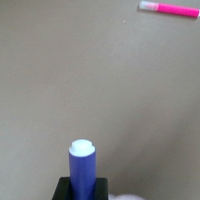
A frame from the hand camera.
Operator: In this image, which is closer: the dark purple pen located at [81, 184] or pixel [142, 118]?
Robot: dark purple pen located at [81, 184]
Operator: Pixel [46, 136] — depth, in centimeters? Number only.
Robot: 37.2
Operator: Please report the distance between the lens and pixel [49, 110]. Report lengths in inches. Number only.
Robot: 15.1
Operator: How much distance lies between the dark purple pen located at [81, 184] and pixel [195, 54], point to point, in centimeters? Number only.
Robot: 41.4
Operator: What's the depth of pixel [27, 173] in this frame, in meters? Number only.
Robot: 0.352
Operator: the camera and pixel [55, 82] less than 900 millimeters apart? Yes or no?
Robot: Yes.
